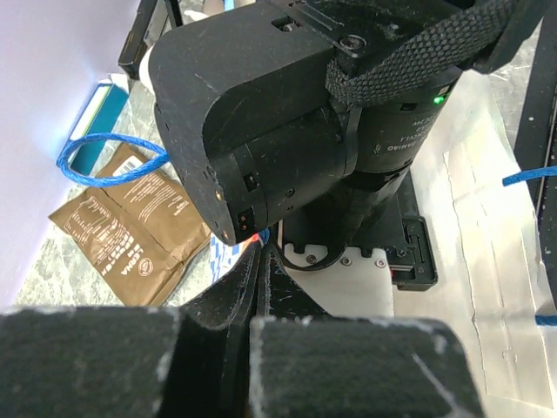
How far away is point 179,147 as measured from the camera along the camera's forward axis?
0.366 feet

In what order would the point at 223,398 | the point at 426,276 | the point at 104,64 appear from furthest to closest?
the point at 104,64
the point at 426,276
the point at 223,398

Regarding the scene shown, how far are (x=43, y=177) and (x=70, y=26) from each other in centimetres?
28.1

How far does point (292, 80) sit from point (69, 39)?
70.8cm

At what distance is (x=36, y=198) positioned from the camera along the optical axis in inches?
24.58

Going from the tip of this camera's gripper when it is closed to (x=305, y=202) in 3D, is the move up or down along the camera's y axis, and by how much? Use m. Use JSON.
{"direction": "up", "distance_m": 0.021}

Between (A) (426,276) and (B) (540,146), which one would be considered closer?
(A) (426,276)

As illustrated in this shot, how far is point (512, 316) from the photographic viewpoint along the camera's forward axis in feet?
1.119

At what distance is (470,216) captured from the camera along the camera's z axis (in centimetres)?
38.4

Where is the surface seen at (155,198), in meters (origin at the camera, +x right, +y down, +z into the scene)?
(-0.192, -0.021, 0.536)

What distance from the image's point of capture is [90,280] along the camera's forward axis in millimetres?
566

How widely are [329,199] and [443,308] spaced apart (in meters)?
0.274

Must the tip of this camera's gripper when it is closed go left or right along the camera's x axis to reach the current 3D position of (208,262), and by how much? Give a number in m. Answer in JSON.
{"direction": "left", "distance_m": 0.095}

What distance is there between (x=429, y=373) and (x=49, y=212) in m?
0.765

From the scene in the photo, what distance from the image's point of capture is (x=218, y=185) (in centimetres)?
9.9

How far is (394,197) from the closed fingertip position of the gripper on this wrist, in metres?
0.118

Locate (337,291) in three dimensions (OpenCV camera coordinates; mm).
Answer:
(32, 43, 183)

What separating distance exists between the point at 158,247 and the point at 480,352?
427mm

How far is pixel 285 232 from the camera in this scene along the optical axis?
8.07 inches

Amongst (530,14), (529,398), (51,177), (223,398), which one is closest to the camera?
(223,398)

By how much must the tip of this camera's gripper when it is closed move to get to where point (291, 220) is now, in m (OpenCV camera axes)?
(0.014, -0.012, 0.060)

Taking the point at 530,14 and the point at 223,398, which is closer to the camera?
the point at 223,398

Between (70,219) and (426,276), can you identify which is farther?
(70,219)

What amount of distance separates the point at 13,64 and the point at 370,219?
64.7 cm

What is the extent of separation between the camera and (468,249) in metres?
0.382

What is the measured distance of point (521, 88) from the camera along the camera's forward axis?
0.425 metres

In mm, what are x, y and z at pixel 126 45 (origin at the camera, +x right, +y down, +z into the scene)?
(-299, -328, 669)
